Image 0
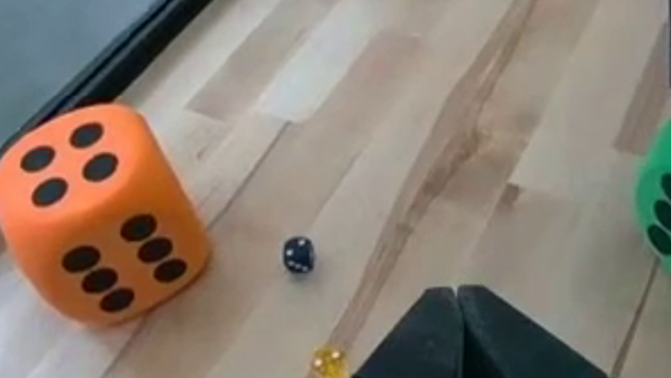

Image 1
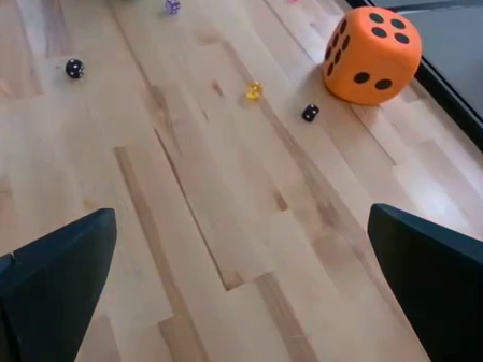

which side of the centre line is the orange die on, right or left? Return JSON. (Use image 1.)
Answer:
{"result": "right"}
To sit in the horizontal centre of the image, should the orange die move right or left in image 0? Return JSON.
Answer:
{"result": "right"}
